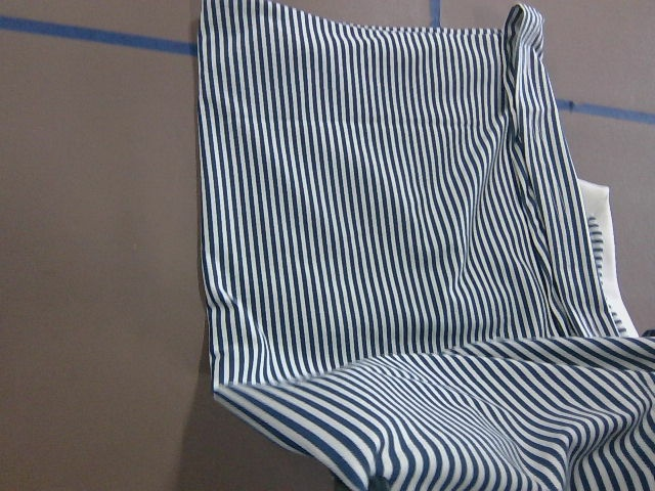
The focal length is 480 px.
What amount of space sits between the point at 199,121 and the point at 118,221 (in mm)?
90

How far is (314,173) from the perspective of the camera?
349mm

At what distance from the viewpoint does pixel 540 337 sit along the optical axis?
358mm

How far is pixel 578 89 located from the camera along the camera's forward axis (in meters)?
0.422

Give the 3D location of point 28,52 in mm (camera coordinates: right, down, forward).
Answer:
(-206, -135, 326)

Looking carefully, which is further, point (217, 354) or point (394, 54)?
point (394, 54)

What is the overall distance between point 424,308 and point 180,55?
25.7 centimetres

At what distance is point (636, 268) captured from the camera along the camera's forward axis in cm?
40.3

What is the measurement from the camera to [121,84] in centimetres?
33.6

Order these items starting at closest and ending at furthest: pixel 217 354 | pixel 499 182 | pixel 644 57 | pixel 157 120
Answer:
pixel 217 354
pixel 157 120
pixel 499 182
pixel 644 57

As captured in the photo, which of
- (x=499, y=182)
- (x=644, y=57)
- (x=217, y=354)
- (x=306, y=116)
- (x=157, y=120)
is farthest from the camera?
(x=644, y=57)

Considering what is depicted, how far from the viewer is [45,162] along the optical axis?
0.316m

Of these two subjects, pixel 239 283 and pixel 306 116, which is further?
pixel 306 116

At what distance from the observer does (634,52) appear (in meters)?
0.443

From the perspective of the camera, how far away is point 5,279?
29.9cm

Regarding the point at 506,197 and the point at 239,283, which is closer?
the point at 239,283

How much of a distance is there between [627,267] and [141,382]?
39.1 cm

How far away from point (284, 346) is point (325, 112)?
17.8 cm

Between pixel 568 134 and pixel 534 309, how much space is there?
0.523 feet

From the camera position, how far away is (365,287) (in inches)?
13.48

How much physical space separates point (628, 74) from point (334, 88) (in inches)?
11.20

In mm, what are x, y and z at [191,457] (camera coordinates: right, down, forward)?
(-87, 134, 305)

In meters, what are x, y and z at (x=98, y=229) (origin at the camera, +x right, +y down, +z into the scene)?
(-0.152, -0.012, 0.316)
